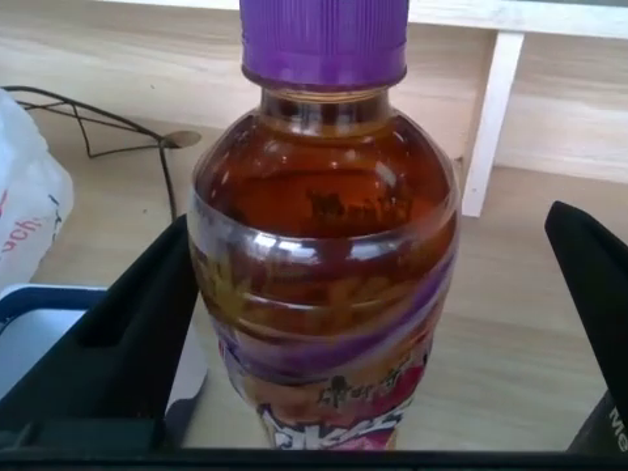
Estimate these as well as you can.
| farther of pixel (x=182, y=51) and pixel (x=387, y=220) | pixel (x=182, y=51) |
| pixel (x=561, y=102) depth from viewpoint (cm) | 38.5 |
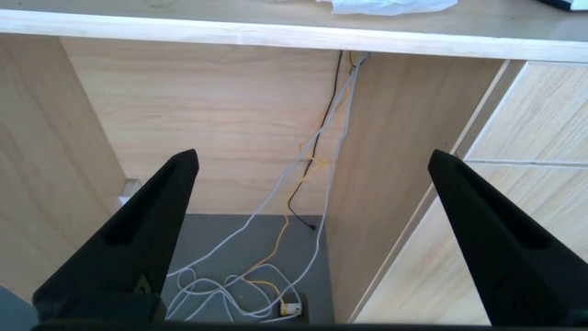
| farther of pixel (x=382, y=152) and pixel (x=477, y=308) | pixel (x=477, y=308) |
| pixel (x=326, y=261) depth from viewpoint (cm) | 110.7 |
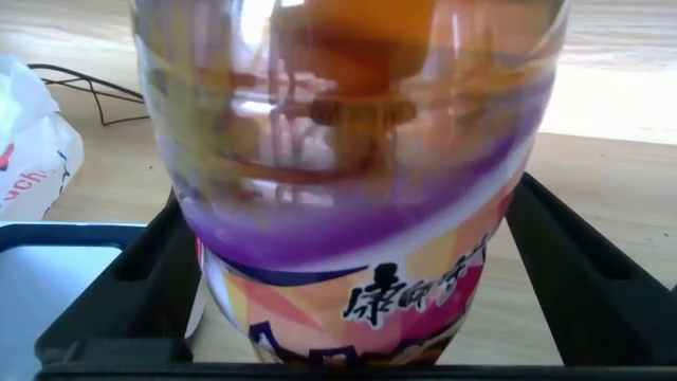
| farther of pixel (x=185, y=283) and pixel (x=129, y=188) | pixel (x=129, y=188) |
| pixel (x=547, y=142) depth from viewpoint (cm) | 38.0 |
